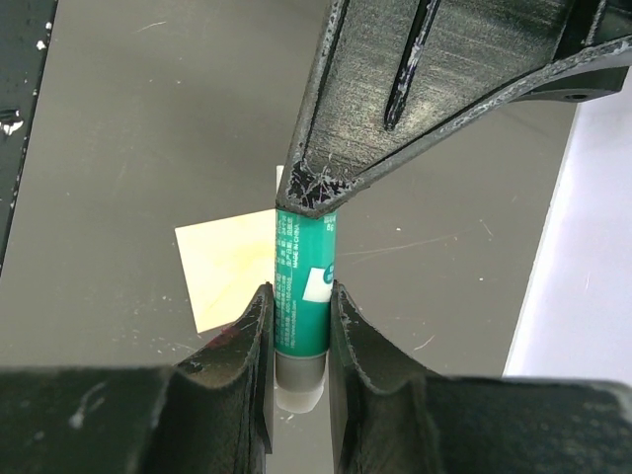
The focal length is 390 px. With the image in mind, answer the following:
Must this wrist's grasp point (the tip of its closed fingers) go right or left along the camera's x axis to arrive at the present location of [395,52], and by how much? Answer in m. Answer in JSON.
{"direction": "right", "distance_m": 0.023}

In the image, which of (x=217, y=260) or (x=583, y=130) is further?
(x=583, y=130)

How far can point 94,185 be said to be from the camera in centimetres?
34.4

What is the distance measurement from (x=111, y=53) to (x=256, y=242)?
21.9 centimetres

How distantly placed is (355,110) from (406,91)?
0.51 inches

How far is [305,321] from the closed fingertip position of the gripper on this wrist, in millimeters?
29

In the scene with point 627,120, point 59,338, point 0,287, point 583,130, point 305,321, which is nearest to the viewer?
point 305,321

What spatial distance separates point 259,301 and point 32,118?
31.2 cm

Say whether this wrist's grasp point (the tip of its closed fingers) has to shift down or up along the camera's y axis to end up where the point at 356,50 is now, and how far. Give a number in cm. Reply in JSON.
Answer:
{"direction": "up", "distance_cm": 6.5}

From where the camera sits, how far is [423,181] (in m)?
0.52

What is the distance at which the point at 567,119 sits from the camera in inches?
24.94

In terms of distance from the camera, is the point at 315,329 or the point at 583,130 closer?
the point at 315,329

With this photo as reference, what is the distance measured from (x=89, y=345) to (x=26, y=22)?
0.28 m

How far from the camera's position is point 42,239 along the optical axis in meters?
0.33

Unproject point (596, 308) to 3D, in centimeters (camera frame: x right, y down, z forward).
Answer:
(43.2, 10.5, 58.7)

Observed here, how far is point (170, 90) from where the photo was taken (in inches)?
14.18

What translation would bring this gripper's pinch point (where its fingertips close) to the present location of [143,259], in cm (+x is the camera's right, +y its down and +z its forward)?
(-16.3, -0.2, 22.4)

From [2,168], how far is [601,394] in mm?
402

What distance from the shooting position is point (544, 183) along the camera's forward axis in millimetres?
633

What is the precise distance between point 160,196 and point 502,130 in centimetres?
48.3

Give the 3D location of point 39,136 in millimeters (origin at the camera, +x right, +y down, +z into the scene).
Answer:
(-232, -87, 321)

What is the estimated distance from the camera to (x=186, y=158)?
37.6 cm

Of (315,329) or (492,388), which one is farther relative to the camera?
(315,329)

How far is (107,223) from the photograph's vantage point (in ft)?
1.16

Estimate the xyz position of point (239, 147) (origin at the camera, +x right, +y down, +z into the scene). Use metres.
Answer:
(-0.079, -0.095, 0.398)

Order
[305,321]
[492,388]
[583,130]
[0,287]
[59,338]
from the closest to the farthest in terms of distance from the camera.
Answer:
[492,388] → [305,321] → [0,287] → [59,338] → [583,130]

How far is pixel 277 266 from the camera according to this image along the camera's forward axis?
4.79 inches
